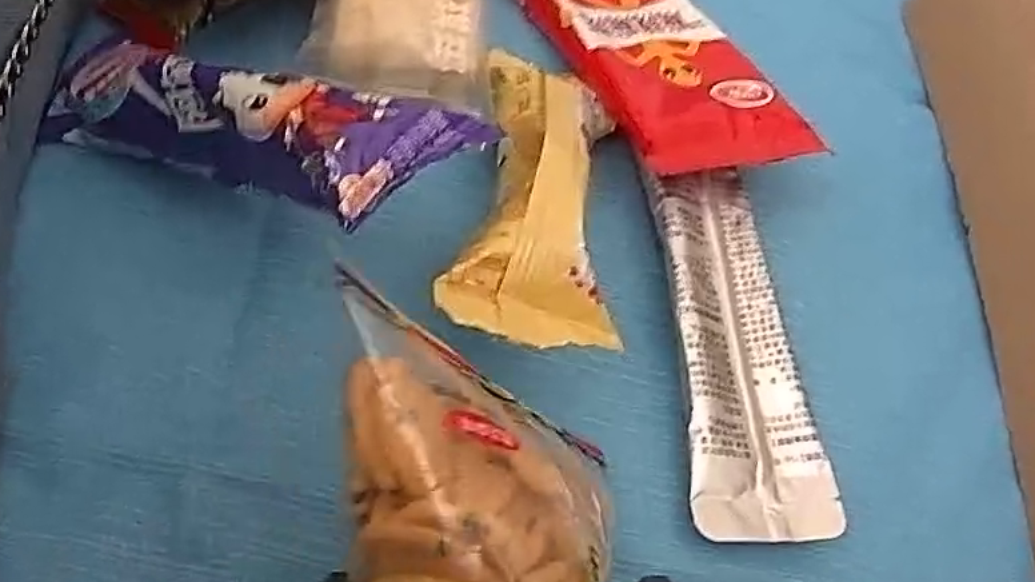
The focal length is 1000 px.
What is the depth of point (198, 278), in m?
0.214
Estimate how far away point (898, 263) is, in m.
0.306
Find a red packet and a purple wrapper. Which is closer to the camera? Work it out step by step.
Red packet: pixel (671, 79), depth ≈ 28.0 cm
Purple wrapper: pixel (302, 139), depth ≈ 18.7 cm
Depths: 18.7 < 28.0
Answer: purple wrapper
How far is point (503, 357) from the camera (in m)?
0.230
